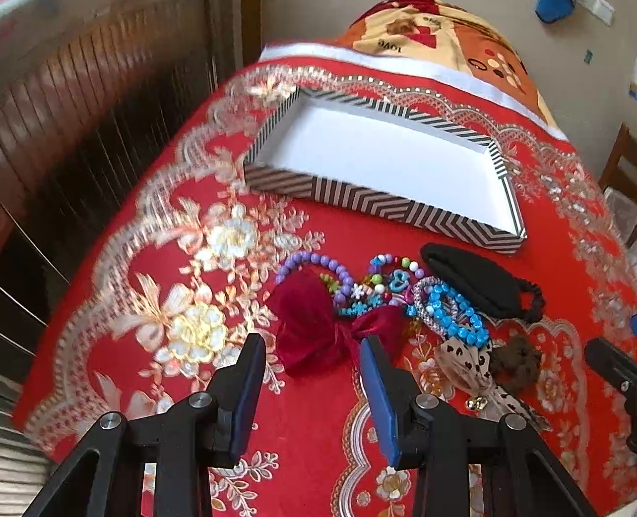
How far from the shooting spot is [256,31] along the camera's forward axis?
2.343ft

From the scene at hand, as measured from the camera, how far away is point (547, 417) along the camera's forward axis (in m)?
0.208

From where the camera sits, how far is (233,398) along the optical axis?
7.8cm

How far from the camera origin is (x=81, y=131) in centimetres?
31.5

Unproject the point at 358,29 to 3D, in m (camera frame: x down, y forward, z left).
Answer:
(-0.550, 0.581, -0.100)

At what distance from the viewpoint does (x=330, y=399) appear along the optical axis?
216 millimetres

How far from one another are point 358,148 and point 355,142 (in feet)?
0.053

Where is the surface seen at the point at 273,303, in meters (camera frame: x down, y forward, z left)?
(0.034, 0.228, 0.034)

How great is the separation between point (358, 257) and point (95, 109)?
1.423 feet

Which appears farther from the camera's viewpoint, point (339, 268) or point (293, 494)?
point (339, 268)

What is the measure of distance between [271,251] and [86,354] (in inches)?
8.06

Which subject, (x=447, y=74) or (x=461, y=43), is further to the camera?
(x=461, y=43)

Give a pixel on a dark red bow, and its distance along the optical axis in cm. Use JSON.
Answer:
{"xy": [315, 329], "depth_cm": 22.3}

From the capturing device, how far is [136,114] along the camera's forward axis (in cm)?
43.2

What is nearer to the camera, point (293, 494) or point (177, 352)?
point (293, 494)

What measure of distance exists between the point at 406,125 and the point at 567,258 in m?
0.321

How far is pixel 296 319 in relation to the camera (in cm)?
22.6

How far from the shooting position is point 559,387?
0.742 ft
